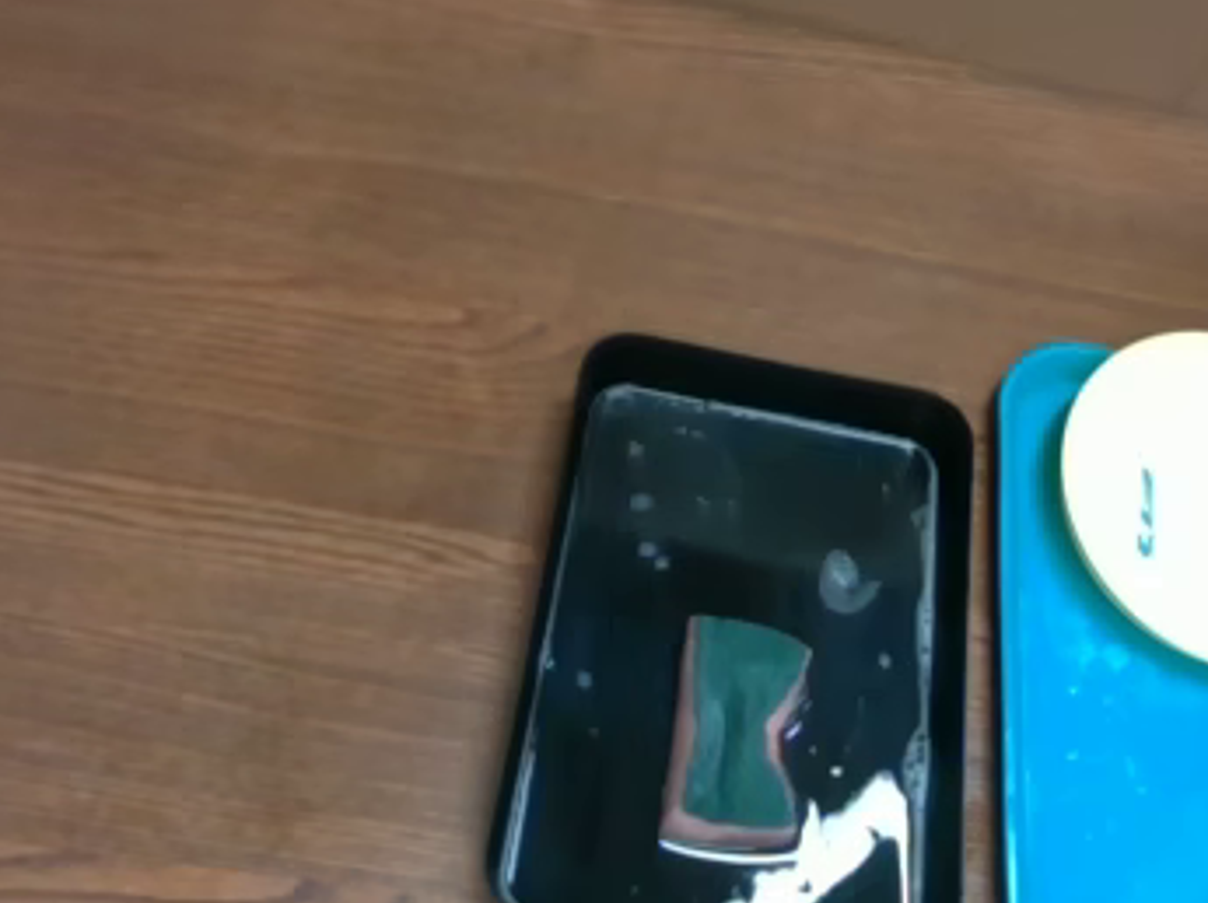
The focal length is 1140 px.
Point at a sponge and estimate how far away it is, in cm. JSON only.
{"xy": [730, 799], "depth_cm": 47.2}
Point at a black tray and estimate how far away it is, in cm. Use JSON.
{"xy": [761, 502], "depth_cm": 53.6}
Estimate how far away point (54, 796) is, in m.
0.434
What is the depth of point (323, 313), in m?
0.542
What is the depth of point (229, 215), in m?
0.554
